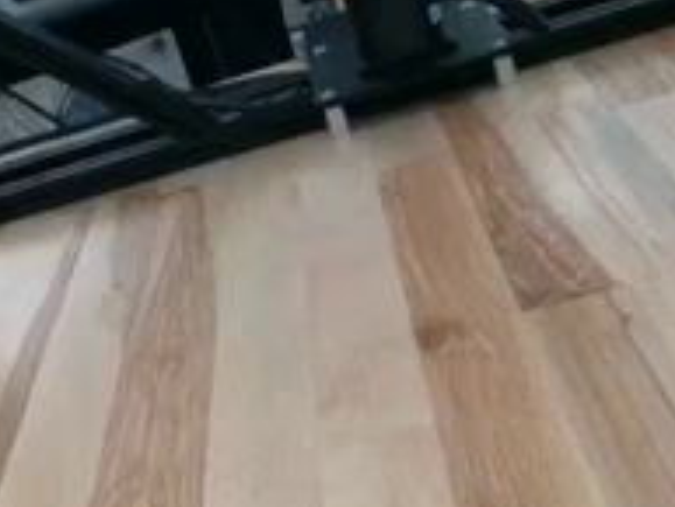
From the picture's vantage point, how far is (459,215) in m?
0.566

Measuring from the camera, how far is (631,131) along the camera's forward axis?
23.51 inches

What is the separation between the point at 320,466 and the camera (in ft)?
1.349

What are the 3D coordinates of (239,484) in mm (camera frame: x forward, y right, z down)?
(412, -36, 83)

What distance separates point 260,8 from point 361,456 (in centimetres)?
79.3

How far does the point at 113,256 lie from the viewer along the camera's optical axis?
2.092 ft

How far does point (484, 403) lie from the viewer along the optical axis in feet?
1.372

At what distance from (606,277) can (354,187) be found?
0.191m

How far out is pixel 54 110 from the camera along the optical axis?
2.982 feet

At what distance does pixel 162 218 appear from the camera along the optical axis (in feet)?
2.210

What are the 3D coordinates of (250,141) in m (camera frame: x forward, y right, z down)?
(0.735, -0.058, -0.072)

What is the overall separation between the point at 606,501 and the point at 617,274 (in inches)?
5.48

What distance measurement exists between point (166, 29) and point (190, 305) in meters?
0.625

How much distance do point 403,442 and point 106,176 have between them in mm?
390

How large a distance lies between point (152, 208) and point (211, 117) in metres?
0.080

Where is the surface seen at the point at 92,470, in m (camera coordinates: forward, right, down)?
(0.448, -0.098, 0.086)

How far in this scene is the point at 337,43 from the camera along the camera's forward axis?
769mm

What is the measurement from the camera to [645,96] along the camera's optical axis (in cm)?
63.4
